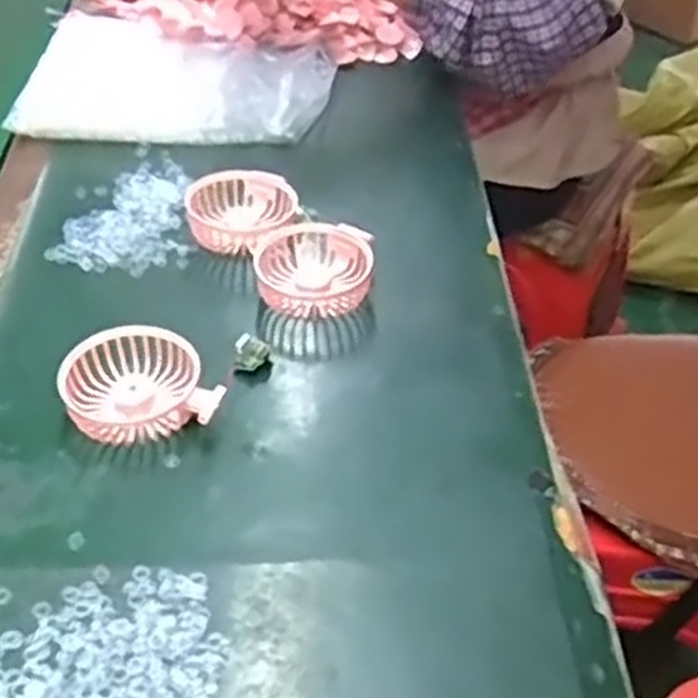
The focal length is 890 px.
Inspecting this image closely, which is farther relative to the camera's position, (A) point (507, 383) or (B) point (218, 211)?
(B) point (218, 211)

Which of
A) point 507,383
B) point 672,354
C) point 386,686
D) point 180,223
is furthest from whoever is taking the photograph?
point 672,354

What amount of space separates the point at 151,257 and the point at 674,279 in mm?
1273

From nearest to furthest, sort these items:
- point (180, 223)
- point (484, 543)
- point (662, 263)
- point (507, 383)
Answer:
point (484, 543)
point (507, 383)
point (180, 223)
point (662, 263)

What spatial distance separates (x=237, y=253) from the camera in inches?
28.50

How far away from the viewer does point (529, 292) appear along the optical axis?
1.24 m

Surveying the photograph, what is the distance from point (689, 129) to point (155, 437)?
156.5 centimetres

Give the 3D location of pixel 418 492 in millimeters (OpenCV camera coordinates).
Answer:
(44, 90, 558)

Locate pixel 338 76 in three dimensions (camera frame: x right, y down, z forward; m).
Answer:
(-0.011, -0.284, 0.953)

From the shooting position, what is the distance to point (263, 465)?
1.871ft

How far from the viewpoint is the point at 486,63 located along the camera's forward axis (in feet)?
2.97

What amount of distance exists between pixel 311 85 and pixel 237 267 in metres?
0.27

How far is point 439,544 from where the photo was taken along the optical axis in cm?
53.0

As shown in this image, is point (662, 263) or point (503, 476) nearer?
point (503, 476)

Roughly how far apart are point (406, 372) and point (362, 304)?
72 millimetres

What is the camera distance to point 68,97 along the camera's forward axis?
2.738 feet

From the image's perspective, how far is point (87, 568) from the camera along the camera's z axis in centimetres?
51.0

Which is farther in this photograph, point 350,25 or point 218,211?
point 350,25

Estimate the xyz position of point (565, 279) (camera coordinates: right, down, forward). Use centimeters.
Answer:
(28.7, -9.2, 118.6)

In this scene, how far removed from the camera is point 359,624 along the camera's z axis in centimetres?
49.4

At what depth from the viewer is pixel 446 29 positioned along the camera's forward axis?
875 mm

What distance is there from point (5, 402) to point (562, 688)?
1.312ft

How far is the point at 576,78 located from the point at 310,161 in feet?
1.30
